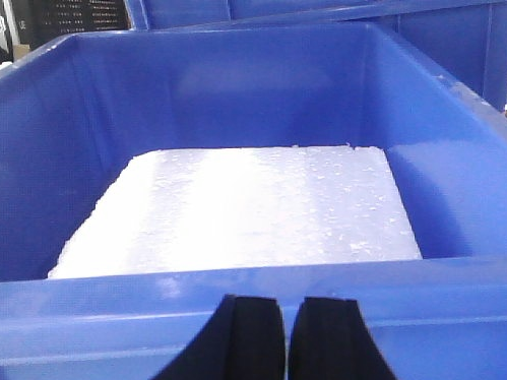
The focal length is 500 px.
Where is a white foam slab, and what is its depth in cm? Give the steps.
Pixel: (246, 203)
Edge pixels: (89, 215), (401, 198)
Apparent span = sqrt((401 - 89)^2 + (215 - 198)^2) = 312 px
Actual span ≈ 24.7 cm
Distance = focal length * actual span / apparent span = 500 * 24.7 / 312 = 39.6 cm
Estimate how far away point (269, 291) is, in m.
0.16
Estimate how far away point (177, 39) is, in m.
0.58
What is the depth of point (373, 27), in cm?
55.4
